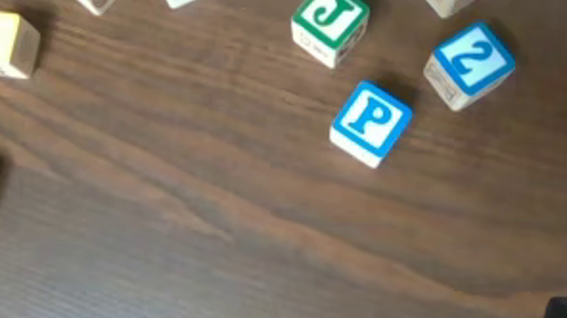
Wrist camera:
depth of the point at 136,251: 0.340 m
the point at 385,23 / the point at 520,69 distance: 0.074 m
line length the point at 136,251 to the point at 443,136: 0.177 m
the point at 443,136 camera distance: 0.344 m
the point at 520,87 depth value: 0.347 m
